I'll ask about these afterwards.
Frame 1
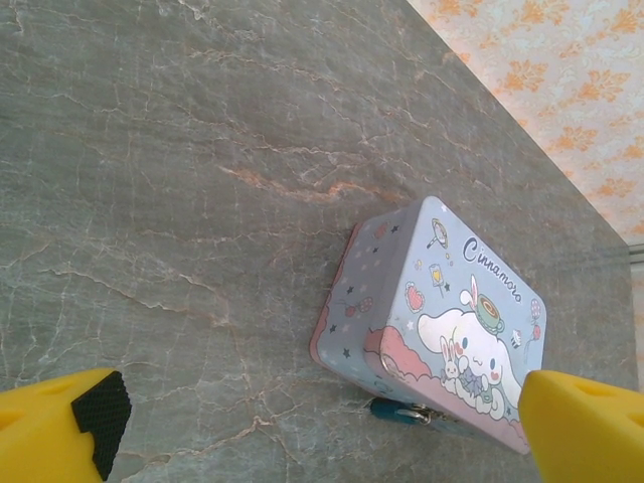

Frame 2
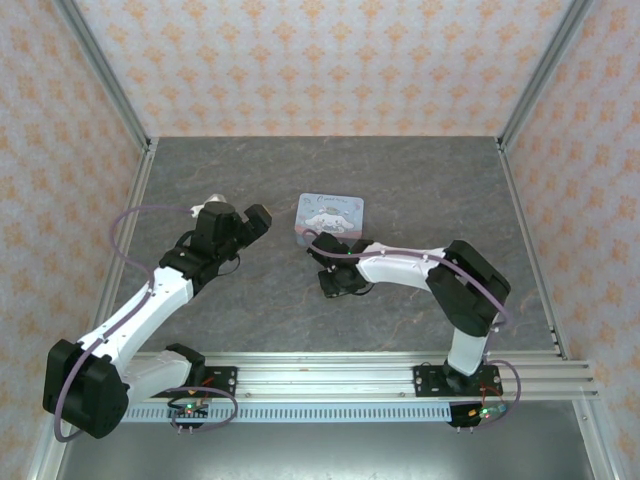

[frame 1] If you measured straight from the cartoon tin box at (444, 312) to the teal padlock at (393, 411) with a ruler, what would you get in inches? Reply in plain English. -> The distance is about 3.4 inches.
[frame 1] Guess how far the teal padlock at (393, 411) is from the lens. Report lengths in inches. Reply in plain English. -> It's 11.4 inches away.
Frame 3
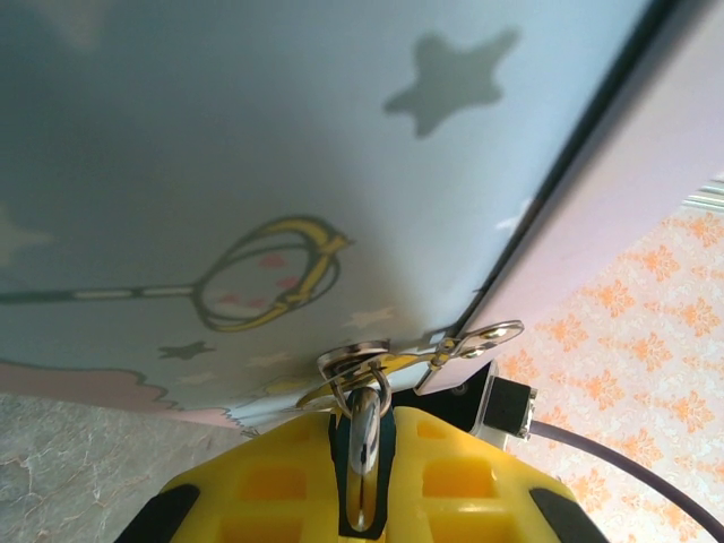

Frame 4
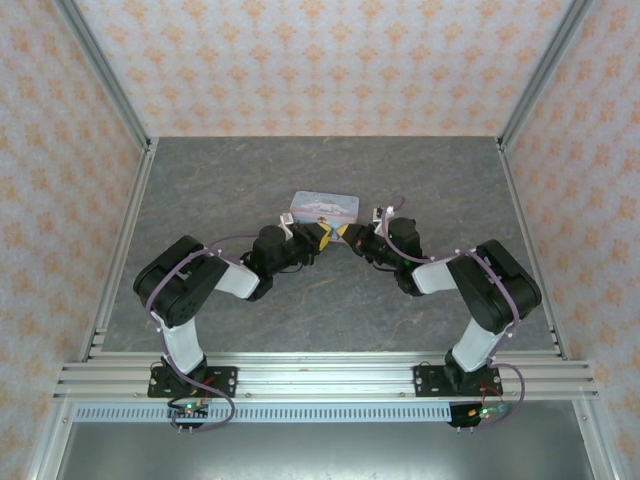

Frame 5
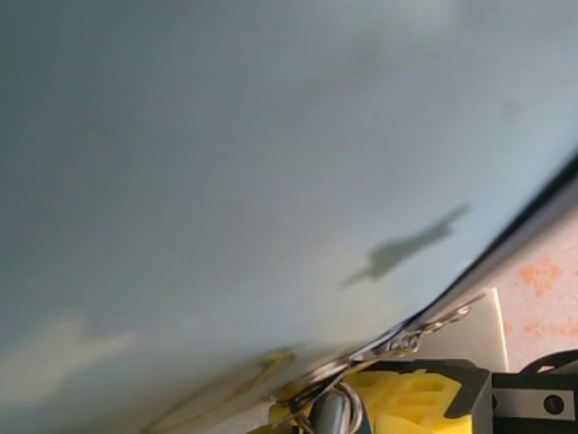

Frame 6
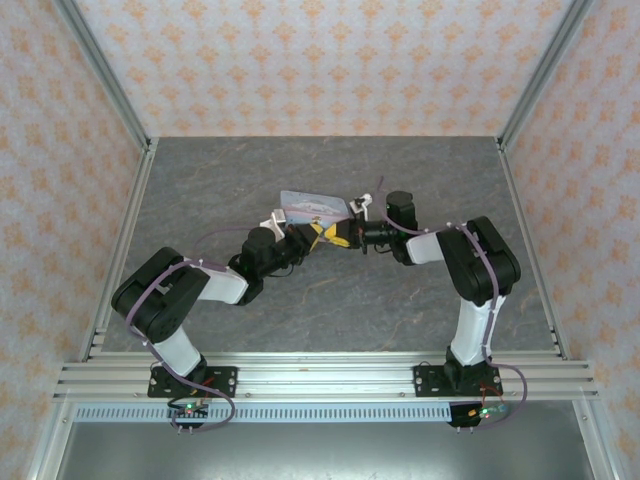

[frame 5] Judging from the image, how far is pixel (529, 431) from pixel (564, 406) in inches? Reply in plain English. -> Around 0.5 inches.
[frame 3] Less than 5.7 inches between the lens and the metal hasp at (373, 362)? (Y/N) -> Y.
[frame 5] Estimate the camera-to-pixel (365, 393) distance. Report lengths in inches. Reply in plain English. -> Around 5.5 inches.
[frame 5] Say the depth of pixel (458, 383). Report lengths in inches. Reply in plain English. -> 5.5 inches or so.
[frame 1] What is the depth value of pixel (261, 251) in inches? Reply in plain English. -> Maybe 10.9 inches.
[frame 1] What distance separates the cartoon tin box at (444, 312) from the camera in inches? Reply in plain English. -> The cartoon tin box at (444, 312) sits about 10.3 inches away.
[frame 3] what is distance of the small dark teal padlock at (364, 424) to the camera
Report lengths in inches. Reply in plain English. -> I'd say 2.7 inches.
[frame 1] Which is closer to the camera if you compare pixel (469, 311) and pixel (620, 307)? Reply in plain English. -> Pixel (469, 311) is in front.
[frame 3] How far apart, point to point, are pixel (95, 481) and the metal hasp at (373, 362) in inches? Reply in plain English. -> That's roughly 6.0 inches.
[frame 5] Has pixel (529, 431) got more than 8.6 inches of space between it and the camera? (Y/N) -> N.
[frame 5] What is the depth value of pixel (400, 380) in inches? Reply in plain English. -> That's 5.9 inches.
